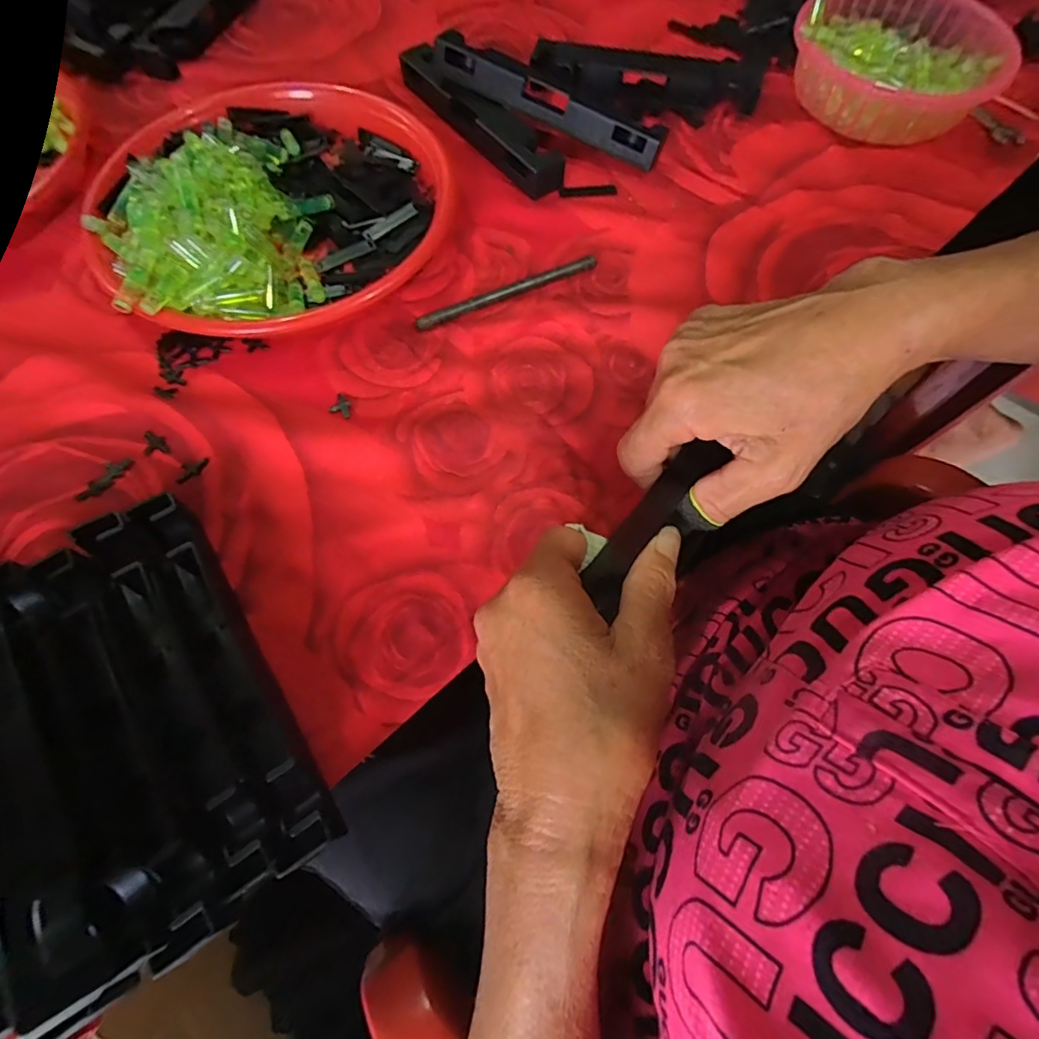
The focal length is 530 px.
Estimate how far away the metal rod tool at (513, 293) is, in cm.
37.5
